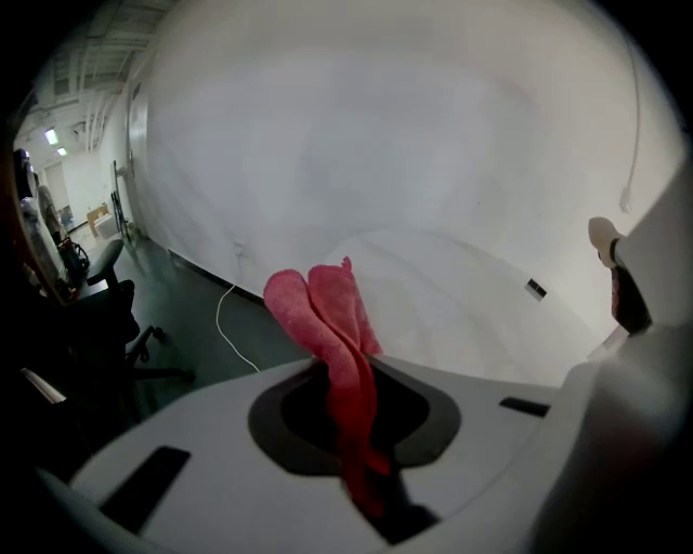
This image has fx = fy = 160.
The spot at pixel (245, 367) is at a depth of 81.2 cm.
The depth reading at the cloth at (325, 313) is 10.4 cm.
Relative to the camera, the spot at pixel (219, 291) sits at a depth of 105.5 cm.
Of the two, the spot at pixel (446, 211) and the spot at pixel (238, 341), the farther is the spot at pixel (238, 341).
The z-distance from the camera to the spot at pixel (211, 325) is 92.5 cm.
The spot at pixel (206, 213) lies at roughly 76.7 cm from the camera.
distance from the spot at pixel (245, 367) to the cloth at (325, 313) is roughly 107.1 cm
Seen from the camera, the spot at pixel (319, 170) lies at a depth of 50.1 cm.
